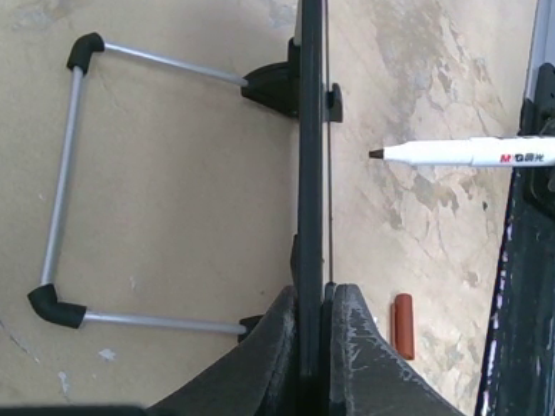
Find which of the point at (261, 27) and the point at (138, 230) lies farther from the camera.
Answer: The point at (261, 27)
closer to camera: the point at (271, 180) or the point at (464, 157)?
Answer: The point at (464, 157)
How far is the point at (338, 389) away from the point at (255, 305)?
Answer: 262 mm
Depth to the point at (255, 305), please.
Answer: 345 mm
